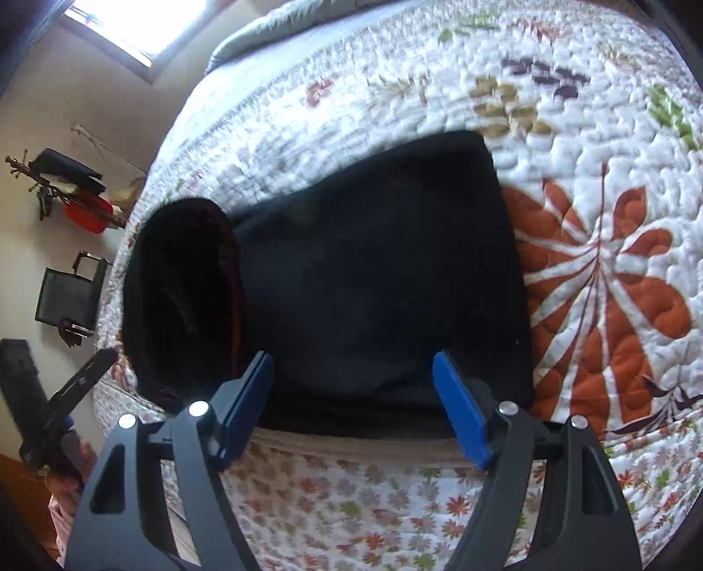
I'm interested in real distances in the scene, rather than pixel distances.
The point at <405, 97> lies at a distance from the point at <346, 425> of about 26.8 cm.
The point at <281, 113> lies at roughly 32.6 cm from the camera.
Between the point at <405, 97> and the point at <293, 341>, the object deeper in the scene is the point at <405, 97>.
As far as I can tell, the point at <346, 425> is 14.6 cm from the camera.
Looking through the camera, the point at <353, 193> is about 16.8 cm away.
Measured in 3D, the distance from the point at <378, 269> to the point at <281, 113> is 32.7 cm.
